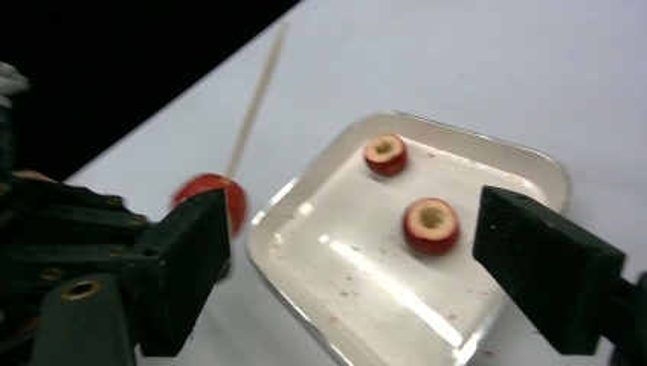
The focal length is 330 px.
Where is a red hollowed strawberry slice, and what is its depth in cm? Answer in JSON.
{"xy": [429, 221], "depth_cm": 18.0}
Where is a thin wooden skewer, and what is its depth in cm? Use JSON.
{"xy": [238, 148], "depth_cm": 33.6}
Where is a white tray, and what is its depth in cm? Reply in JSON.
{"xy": [399, 307], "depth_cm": 17.2}
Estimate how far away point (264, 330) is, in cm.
19.5
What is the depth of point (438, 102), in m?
0.266
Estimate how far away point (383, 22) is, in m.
0.396
